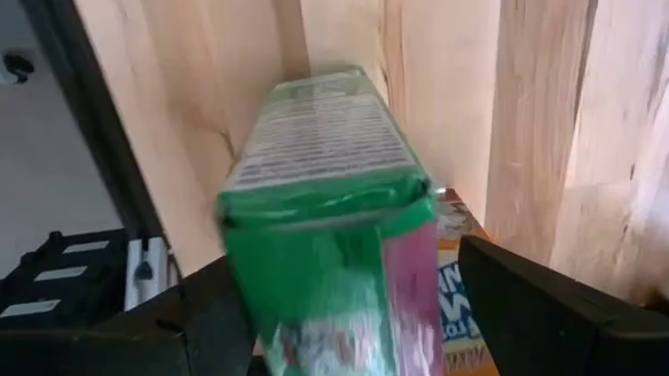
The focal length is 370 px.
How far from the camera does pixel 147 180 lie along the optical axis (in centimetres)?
19.9

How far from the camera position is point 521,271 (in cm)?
8.1

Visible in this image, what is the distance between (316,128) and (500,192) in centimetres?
14.6

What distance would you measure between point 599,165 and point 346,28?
6.25 inches

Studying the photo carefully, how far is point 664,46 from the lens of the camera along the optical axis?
17.8 centimetres

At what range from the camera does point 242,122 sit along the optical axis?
0.186m

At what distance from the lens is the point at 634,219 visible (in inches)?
8.82

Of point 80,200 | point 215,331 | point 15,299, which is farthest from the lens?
point 80,200

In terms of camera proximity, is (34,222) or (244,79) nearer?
(244,79)

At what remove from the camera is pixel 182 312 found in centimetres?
6.2

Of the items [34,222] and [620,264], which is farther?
[34,222]

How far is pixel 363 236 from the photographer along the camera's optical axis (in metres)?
0.069

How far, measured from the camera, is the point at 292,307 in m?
0.076

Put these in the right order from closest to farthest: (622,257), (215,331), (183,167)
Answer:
(215,331) → (183,167) → (622,257)

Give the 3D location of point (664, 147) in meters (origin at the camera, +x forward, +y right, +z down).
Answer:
(0.202, 0.181, -0.022)

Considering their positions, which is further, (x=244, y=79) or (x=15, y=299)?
(x=15, y=299)

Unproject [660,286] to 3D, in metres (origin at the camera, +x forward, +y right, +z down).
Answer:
(0.249, 0.220, 0.066)

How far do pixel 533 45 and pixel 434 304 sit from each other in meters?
0.150

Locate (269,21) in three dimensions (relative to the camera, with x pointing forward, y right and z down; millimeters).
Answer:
(165, -29, -74)

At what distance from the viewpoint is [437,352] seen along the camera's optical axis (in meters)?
0.085

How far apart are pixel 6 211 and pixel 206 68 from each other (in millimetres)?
1283

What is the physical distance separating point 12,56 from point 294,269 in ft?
3.783

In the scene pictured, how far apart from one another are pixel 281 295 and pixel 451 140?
14.8 cm
